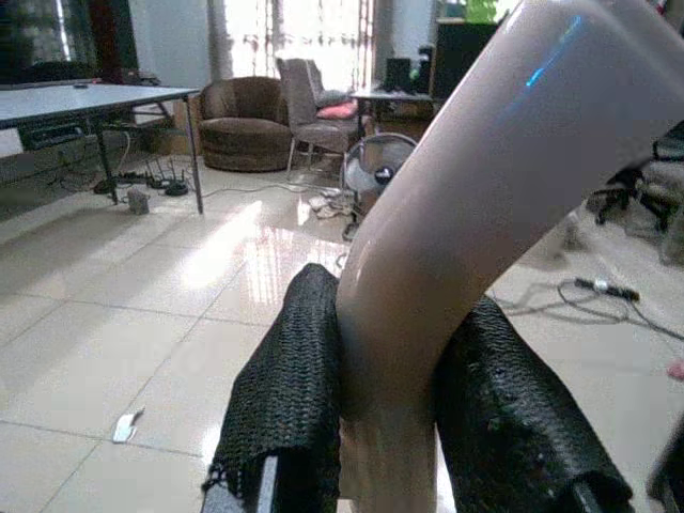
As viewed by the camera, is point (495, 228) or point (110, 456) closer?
point (495, 228)

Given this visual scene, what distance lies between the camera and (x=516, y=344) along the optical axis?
0.068m

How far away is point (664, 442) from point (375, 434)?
1.305m

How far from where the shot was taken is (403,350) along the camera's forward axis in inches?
2.79

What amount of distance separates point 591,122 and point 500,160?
0.013 m

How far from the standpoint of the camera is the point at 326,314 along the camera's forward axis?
0.077 metres

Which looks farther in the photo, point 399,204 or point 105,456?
point 105,456

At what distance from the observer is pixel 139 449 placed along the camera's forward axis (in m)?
1.009

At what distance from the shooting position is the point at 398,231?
67 mm

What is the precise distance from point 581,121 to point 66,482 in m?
1.192

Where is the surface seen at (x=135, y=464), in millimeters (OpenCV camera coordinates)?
(-466, 473, 975)

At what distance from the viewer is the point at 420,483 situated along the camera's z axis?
9.2 cm

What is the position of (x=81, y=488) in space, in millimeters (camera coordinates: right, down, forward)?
(-553, 498, 922)

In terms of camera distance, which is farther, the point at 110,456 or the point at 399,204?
the point at 110,456

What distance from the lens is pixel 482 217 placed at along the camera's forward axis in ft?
0.207

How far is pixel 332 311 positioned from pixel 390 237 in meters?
0.019

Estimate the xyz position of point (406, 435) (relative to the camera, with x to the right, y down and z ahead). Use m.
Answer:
(0.012, 0.034, 0.082)

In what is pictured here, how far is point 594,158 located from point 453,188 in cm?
2.0

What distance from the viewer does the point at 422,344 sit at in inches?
2.74

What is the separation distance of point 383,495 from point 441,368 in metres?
0.039

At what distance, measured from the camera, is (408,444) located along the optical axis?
0.084 m
